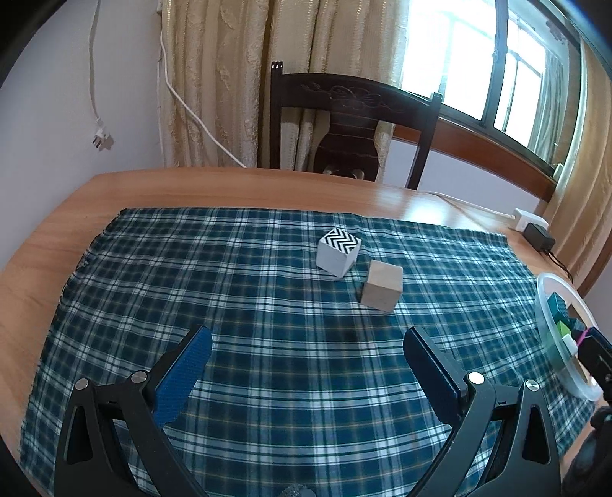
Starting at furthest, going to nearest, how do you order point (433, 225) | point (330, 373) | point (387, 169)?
1. point (387, 169)
2. point (433, 225)
3. point (330, 373)

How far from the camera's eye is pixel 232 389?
0.432ft

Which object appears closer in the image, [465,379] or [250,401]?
[465,379]

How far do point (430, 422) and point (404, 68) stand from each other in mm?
679

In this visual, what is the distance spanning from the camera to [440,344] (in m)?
0.170

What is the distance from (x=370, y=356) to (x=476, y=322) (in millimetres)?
130

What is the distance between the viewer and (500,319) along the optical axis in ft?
0.631

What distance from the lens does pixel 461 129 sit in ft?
1.889

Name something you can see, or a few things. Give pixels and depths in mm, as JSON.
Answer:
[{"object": "plain wooden cube", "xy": [383, 285], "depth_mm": 178}, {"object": "zigzag cube", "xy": [339, 251], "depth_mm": 203}]

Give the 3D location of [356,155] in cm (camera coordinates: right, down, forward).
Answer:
(12.1, -25.0, 52.3)

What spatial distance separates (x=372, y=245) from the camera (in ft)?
0.858

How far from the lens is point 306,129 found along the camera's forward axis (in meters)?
0.543

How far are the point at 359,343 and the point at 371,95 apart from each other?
51.3 cm

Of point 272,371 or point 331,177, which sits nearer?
point 272,371

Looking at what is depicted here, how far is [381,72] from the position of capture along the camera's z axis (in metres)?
0.401

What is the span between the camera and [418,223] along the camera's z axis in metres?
0.308

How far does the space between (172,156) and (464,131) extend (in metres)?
0.971

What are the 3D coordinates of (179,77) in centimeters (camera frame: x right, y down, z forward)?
(-36.7, -52.6, 45.4)
